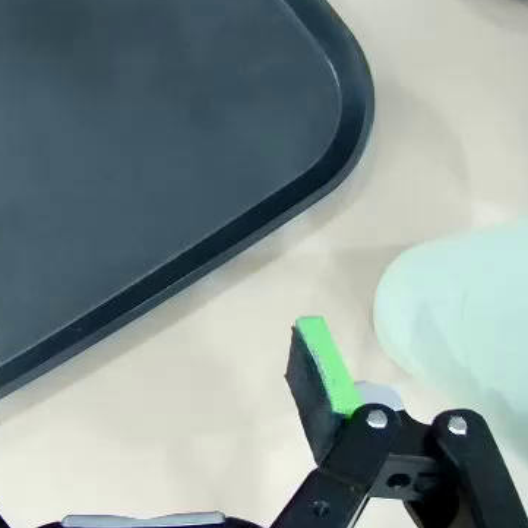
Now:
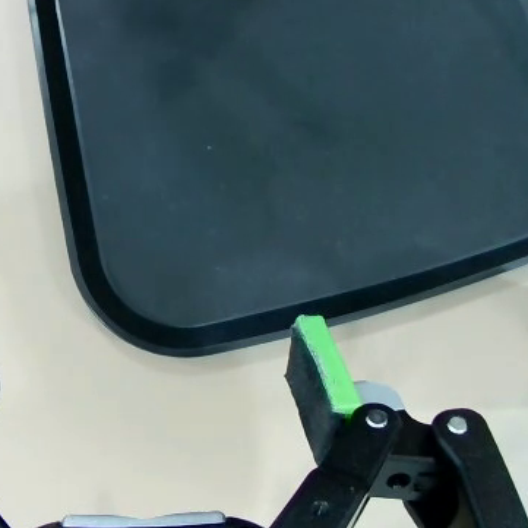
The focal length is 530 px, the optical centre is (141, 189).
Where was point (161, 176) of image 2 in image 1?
out of view
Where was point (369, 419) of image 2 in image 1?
on the gripper
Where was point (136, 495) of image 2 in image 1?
out of view
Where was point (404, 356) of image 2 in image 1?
[145, 383]
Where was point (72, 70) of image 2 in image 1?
out of view
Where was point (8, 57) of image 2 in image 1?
out of view
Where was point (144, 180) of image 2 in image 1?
out of view
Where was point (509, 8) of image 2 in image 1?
out of view
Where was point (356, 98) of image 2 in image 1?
out of view
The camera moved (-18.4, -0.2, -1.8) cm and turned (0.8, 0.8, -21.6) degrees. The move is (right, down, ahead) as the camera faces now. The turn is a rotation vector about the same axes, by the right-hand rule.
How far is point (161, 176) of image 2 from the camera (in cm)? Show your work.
Match in image 1: out of view, so can't triangulate
Depth by eye: about 28.0 cm
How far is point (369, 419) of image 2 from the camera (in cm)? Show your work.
Match in image 1: it moves with the camera, so can't triangulate
Depth by eye: about 9.1 cm
